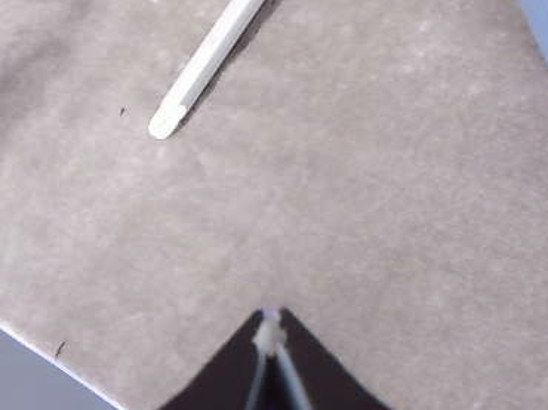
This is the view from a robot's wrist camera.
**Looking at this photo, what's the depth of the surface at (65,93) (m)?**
0.473 metres

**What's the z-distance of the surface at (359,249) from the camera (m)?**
0.320 metres

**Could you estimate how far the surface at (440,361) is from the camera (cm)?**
28.1 centimetres

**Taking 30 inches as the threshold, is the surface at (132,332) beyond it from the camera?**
nope

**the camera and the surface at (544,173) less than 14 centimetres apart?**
nope

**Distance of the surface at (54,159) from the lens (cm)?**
44.8 centimetres

